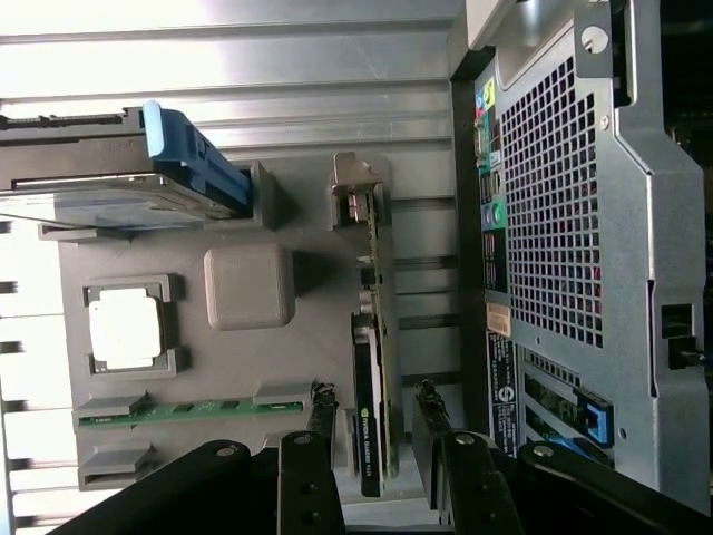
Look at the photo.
Operator: Range to the gpu at (373, 322)?
1) 399 mm
2) 218 mm
3) 730 mm
Robot: 2
Operator: Of pixel (500, 498) and pixel (488, 217), which has the smaller depth?
1) pixel (488, 217)
2) pixel (500, 498)
Robot: 2
Operator: Please determine how far apart pixel (488, 217) and pixel (114, 356) are.
1) 49 mm
2) 245 mm
3) 143 mm
4) 84 mm
Robot: 2
Operator: What is the Euclidean distance between pixel (388, 379) and the gpu at (373, 322)?
1) 47 mm
2) 33 mm
Robot: 2
Operator: Need depth of pixel (523, 313) from the camera.
1) 482 mm
2) 226 mm
Robot: 2
